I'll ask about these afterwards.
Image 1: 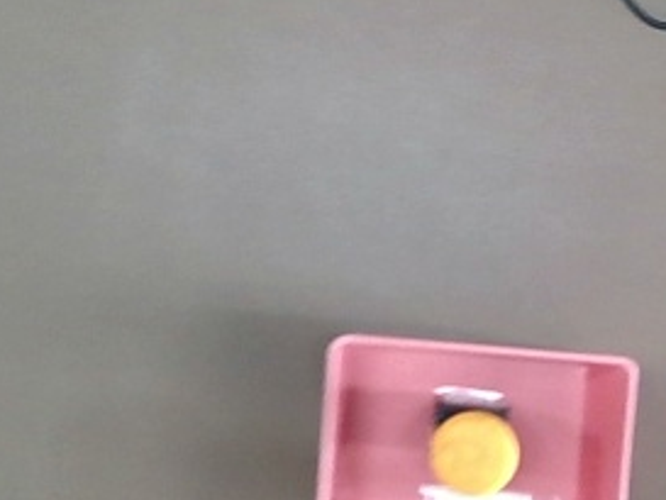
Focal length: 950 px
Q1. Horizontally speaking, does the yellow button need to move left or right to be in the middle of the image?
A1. Left

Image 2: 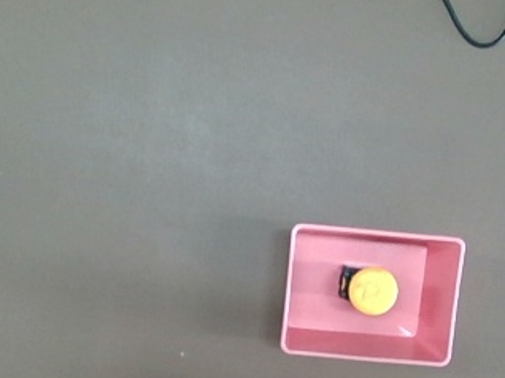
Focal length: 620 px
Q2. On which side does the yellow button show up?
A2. Right

